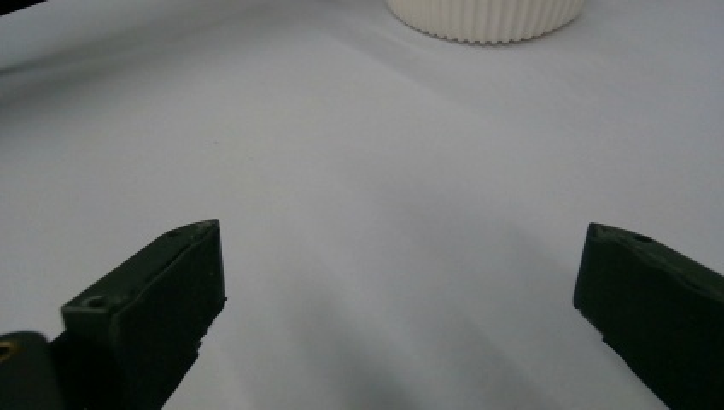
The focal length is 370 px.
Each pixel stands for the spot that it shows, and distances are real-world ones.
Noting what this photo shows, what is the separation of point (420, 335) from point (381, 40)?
211 millimetres

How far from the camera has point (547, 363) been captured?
0.118 m

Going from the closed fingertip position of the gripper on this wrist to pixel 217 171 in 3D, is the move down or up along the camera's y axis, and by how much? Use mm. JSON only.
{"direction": "up", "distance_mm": 24}

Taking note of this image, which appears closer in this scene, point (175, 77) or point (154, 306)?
point (154, 306)

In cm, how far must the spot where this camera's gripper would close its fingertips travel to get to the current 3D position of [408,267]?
4.0

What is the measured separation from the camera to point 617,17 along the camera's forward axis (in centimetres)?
24.1

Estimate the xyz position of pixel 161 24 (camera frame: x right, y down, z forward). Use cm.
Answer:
(-18.4, -16.5, 33.8)

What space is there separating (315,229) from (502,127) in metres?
0.109

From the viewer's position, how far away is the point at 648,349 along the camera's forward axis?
73mm

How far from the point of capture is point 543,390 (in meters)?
0.113

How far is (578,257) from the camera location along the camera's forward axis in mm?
139

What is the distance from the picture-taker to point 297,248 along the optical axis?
0.525ft

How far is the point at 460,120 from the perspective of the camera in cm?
19.8

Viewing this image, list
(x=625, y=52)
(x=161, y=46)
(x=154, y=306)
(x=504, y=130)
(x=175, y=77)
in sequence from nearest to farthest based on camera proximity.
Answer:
(x=154, y=306) → (x=504, y=130) → (x=625, y=52) → (x=175, y=77) → (x=161, y=46)

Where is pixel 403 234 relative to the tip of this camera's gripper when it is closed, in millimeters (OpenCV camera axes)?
(9, 6, 44)

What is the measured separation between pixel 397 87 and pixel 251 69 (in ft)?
0.361

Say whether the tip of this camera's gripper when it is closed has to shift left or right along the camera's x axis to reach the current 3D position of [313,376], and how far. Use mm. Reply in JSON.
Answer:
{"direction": "left", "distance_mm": 25}

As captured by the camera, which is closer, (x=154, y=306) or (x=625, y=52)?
(x=154, y=306)

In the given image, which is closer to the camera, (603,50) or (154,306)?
(154,306)

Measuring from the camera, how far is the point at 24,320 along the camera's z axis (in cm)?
15.5

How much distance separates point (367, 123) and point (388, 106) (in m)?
0.018

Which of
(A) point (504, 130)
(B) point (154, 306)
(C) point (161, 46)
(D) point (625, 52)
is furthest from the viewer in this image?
(C) point (161, 46)

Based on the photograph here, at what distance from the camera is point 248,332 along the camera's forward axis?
13.9cm

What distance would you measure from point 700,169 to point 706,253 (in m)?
0.044

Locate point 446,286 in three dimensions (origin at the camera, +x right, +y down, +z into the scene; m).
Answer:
(0.032, 0.031, 0.140)

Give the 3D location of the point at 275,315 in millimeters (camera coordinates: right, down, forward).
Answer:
(-33, 42, 141)

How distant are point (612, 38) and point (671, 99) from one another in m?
0.065
